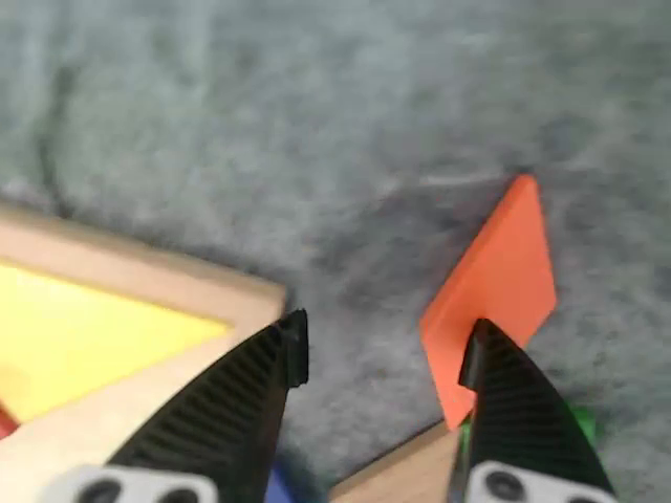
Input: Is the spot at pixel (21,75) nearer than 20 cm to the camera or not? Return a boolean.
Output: true
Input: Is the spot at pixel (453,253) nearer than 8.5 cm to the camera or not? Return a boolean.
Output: false
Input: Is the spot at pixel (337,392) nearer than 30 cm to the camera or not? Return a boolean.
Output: true
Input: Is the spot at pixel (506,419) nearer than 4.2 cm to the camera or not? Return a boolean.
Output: false
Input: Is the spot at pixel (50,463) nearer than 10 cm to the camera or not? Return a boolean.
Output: false
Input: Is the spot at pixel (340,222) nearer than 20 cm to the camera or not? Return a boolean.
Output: true
